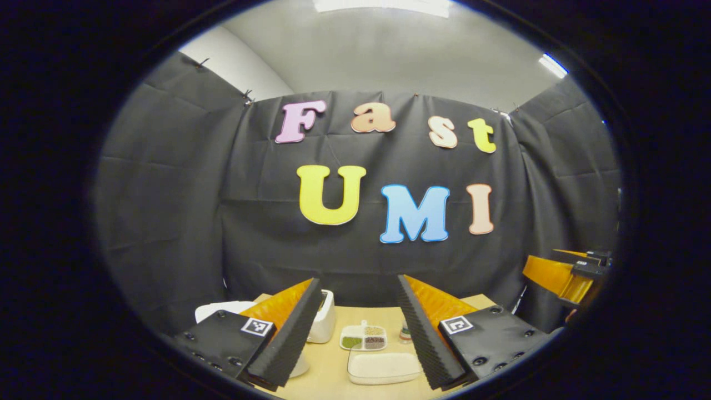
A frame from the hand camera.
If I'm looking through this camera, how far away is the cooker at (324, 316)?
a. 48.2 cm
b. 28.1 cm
a.
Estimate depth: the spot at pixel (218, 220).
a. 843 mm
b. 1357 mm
a.
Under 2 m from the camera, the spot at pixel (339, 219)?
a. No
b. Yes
b.
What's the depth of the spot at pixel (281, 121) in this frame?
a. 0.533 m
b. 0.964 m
b.
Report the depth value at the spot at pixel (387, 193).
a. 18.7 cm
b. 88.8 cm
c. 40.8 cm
b.
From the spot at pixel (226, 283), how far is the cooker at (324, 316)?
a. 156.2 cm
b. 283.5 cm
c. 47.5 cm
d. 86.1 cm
d.
